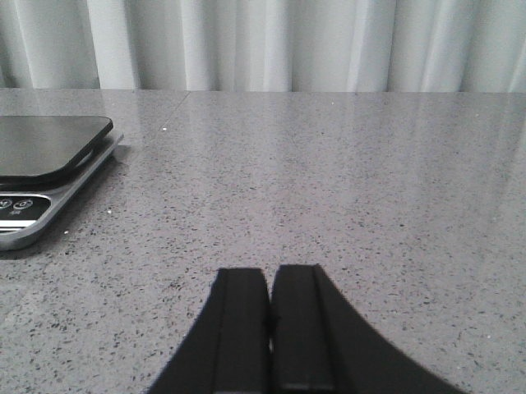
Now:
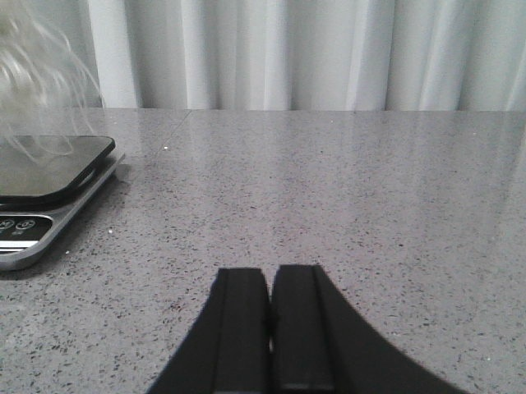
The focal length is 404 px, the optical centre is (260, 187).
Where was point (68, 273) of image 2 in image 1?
[67, 253]
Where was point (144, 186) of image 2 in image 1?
[143, 167]
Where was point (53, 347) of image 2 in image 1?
[52, 325]
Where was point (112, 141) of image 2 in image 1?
[110, 121]
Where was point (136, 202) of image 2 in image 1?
[135, 183]
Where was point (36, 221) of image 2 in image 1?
[34, 200]
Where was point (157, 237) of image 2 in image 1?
[156, 217]
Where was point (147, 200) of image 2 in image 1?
[146, 181]
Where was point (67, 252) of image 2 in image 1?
[66, 232]
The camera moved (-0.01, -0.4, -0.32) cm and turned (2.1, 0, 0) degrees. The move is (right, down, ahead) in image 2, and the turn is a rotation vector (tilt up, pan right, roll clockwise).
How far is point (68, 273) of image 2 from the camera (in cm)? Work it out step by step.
Same point in image 1: (67, 253)
Lens distortion: small
Corrected for the turn = (67, 253) rotated by (-2.1, 0, 0) degrees = (66, 268)
Parallax in y = 268 - 273 = -5 px, too small to triangulate
Depth: about 27.4 cm
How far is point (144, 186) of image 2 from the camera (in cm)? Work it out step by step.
Same point in image 1: (143, 167)
Lens distortion: small
Corrected for the turn = (143, 167) rotated by (-2.1, 0, 0) degrees = (143, 182)
Parallax in y = 182 - 186 = -4 px, too small to triangulate
Depth: about 40.1 cm
